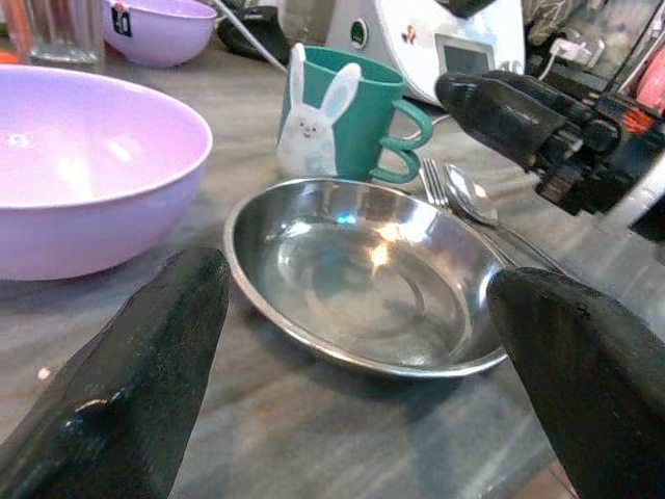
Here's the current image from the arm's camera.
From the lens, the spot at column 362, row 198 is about 28.2 centimetres away.
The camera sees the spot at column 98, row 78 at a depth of 23.9 centimetres.
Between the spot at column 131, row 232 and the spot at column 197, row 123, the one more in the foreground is the spot at column 131, row 232.
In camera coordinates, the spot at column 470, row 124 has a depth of 22.5 centimetres.
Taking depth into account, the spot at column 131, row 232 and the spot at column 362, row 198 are 15.3 centimetres apart.
